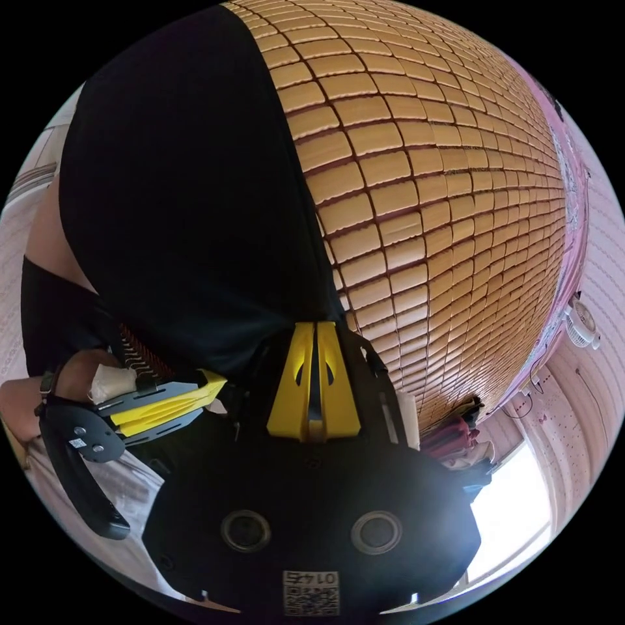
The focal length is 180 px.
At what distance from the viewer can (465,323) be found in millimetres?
290

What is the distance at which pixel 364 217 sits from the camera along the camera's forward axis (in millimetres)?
166

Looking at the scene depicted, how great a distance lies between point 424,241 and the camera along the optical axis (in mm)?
188

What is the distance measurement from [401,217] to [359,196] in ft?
0.17

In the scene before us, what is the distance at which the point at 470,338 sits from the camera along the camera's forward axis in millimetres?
324

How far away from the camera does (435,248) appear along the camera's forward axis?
19.4 cm

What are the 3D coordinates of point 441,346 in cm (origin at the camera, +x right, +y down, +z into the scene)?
(25.3, 5.4, 31.0)

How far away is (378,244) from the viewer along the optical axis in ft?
0.60

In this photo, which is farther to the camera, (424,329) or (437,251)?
(424,329)

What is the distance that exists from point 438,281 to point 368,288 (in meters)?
0.11

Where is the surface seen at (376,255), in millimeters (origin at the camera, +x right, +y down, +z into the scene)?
(69, -72, 191)

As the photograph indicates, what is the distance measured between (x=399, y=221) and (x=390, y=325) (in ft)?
0.47

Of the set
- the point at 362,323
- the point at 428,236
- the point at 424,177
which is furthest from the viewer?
the point at 362,323

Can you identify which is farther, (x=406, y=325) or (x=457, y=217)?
(x=406, y=325)

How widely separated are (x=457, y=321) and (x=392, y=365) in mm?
151

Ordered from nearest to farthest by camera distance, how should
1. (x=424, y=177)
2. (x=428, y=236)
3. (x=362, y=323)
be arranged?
(x=424, y=177) → (x=428, y=236) → (x=362, y=323)

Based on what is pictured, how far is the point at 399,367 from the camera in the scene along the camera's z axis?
31.7 cm

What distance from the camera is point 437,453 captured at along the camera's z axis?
0.52m

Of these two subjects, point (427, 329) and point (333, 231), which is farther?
point (427, 329)

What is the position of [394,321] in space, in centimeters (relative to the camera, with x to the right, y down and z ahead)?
(11.7, 0.3, 25.1)

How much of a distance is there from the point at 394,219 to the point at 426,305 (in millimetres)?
139

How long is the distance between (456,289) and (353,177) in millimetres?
233

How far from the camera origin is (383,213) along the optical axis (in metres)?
0.16
